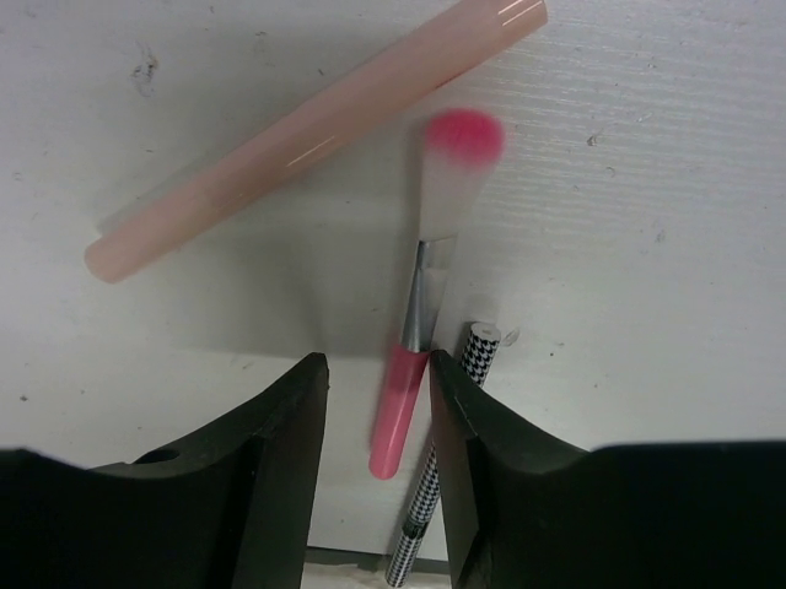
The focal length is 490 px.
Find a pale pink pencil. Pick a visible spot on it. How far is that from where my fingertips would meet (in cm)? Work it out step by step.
Where the fingertips would meet: pixel (378, 361), depth ≈ 14.9 cm
Pale pink pencil: pixel (473, 30), depth ≈ 10.4 cm
Forward = object depth − fingertip depth = 10.4 − 14.9 = -4.5 cm
Right of the fingertips ≈ 2.2 cm
Down from the fingertips ≈ -7.7 cm
Straight-line distance = √(forward² + right² + down²) = √((-4.5)² + 2.2² + (-7.7)²) = 9.2 cm
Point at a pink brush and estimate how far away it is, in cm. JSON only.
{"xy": [464, 140], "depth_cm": 11.8}
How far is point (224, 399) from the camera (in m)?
0.167
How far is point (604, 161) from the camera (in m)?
0.119
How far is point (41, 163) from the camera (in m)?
0.128
